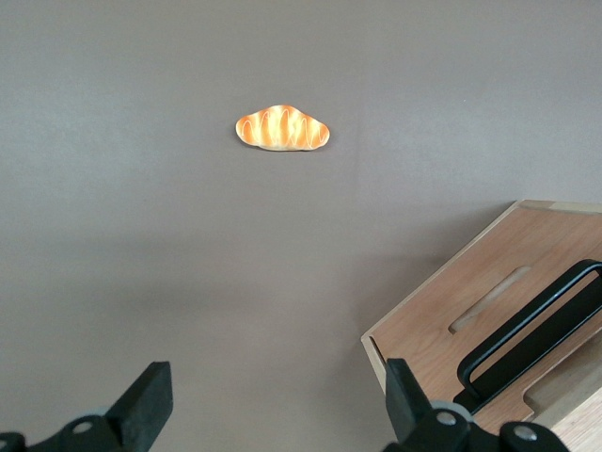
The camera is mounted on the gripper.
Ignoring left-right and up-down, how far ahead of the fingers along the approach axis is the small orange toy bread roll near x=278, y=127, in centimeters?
37.4 cm
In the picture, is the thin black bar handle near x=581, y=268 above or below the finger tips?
above
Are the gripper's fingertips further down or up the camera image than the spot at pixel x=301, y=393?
up
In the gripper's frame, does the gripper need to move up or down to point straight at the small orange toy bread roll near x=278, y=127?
up
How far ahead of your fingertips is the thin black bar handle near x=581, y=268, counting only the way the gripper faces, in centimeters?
15.7 cm
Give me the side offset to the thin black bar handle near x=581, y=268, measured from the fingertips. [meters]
0.260 m right
